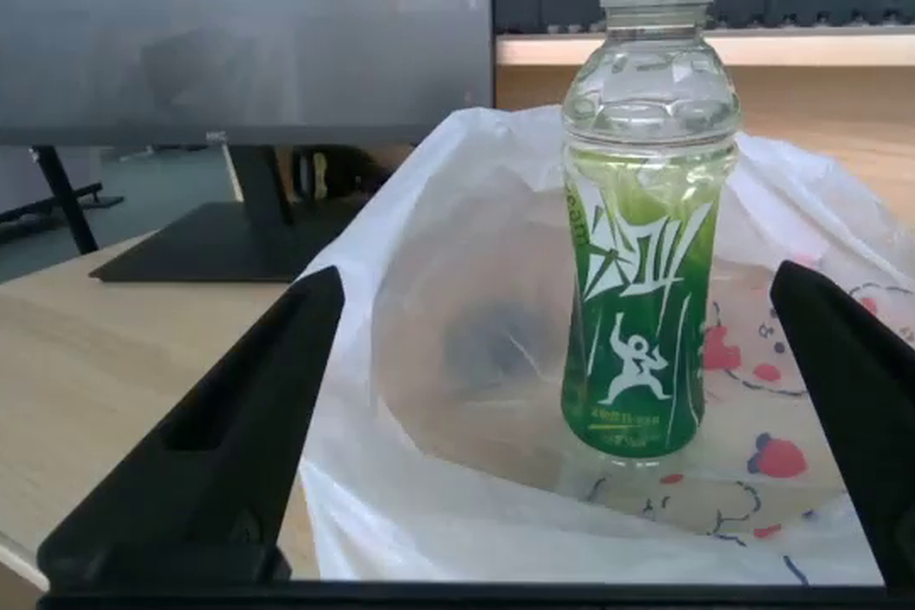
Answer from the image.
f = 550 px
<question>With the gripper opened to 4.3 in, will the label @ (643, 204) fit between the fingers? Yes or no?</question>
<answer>Yes</answer>
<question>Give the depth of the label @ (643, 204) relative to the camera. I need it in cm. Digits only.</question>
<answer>17.9</answer>
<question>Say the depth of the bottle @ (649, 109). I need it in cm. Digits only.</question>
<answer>16.3</answer>
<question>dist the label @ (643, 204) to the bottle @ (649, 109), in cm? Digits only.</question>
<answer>3.0</answer>
